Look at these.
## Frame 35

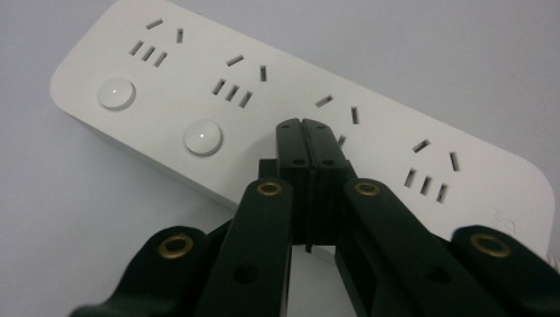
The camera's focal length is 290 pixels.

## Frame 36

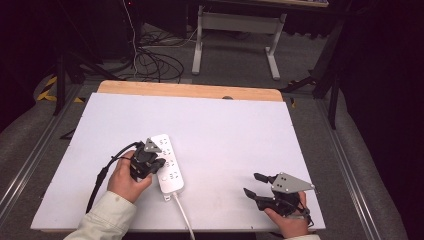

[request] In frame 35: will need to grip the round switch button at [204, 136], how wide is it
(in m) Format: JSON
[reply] {"estimate_m": 0.014}
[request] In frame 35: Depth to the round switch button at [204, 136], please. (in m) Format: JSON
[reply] {"estimate_m": 0.111}
